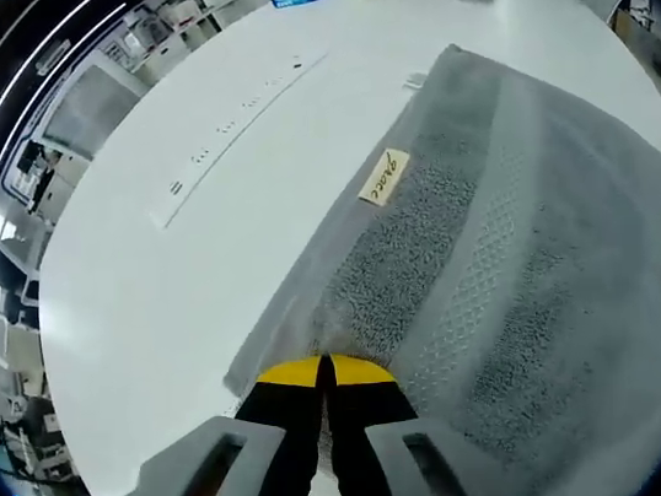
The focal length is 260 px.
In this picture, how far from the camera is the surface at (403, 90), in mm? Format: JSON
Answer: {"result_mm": 191}
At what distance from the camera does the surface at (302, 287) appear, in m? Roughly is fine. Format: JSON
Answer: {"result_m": 0.14}
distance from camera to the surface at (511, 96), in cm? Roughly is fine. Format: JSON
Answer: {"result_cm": 15}
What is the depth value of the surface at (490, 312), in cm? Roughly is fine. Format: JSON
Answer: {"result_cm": 10}
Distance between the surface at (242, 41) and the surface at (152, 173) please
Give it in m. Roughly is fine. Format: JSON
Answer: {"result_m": 0.38}
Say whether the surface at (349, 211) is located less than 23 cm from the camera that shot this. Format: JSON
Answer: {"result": true}
